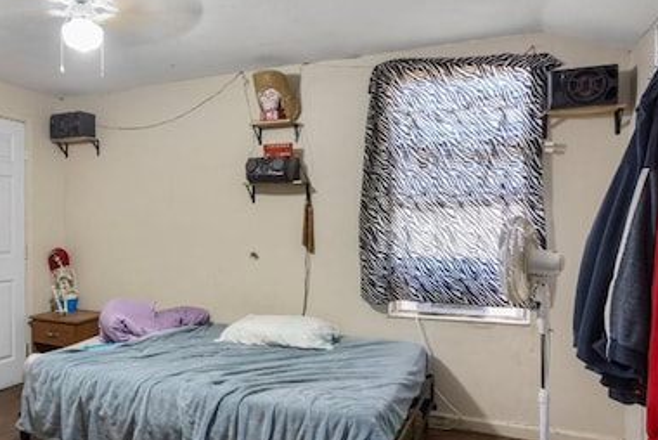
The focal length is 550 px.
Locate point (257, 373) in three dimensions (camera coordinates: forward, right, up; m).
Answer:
(2.55, -0.34, -0.72)

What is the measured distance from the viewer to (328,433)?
6.74 ft

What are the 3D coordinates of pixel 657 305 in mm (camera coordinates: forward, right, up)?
(1351, 718, -194)

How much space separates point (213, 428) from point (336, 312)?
63.1 inches

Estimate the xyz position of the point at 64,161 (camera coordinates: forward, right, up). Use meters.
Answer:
(4.45, -2.25, 0.50)

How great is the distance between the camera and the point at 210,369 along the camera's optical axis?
2.58 meters

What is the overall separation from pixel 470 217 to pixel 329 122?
42.9 inches

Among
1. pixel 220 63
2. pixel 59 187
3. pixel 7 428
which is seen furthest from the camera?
pixel 59 187

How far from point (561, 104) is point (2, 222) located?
379 centimetres

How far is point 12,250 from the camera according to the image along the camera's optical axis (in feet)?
13.0

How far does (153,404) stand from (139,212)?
2219 millimetres

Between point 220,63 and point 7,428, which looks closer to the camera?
point 7,428

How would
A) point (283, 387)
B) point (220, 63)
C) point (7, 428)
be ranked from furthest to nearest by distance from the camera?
point (220, 63) > point (7, 428) > point (283, 387)

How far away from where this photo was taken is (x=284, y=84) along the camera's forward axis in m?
3.70

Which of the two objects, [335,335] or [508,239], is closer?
[508,239]

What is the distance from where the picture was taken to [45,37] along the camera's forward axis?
3.06 meters

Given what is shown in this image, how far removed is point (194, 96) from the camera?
4.07 metres

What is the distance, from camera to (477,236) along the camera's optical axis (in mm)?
3412

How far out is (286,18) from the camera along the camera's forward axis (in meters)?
2.97

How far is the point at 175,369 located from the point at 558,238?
2.25m

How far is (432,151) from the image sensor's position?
3498 mm

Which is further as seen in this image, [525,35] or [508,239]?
[525,35]

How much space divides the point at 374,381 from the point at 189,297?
2.01m
